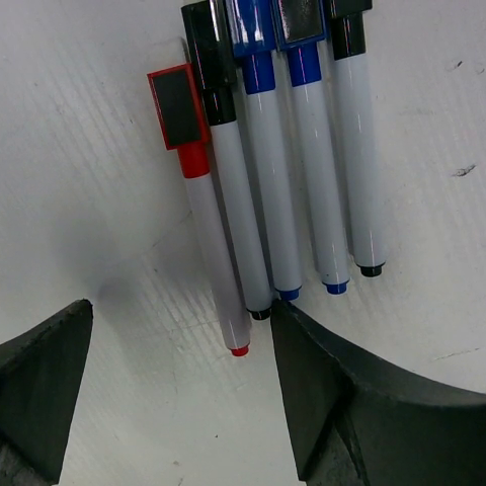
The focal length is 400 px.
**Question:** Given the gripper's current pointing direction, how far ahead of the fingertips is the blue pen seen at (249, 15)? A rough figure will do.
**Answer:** Around 38 mm to go.

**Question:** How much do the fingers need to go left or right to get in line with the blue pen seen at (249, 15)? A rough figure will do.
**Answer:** It comes to 20 mm to the right.

